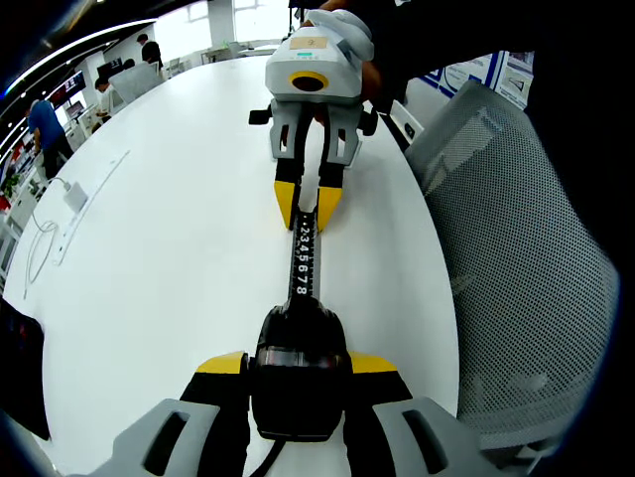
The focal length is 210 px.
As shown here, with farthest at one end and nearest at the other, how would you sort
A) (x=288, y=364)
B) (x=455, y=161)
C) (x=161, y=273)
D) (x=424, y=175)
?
(x=424, y=175)
(x=455, y=161)
(x=161, y=273)
(x=288, y=364)

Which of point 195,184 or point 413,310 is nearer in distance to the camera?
point 413,310

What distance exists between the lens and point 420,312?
17.6 cm

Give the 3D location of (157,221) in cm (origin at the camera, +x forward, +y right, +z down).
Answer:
(21.9, -18.8, -4.0)

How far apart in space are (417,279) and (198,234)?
236mm

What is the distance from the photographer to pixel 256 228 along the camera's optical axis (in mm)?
216

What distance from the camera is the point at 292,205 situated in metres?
0.199

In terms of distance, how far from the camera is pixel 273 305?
0.176m

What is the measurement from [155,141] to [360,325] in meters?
0.516

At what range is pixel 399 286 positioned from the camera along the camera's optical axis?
0.189 m

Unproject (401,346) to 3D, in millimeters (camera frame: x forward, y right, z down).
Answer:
(160, 85, 83)

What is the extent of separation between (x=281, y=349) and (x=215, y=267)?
5.31 inches

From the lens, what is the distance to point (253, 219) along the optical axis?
0.222 metres

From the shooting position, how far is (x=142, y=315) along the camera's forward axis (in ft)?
0.525

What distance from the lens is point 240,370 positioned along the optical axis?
0.270ft

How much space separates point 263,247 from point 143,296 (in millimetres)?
142

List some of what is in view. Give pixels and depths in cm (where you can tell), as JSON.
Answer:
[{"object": "grey mesh chair", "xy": [516, 269]}, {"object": "case", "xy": [297, 356], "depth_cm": 8.2}]
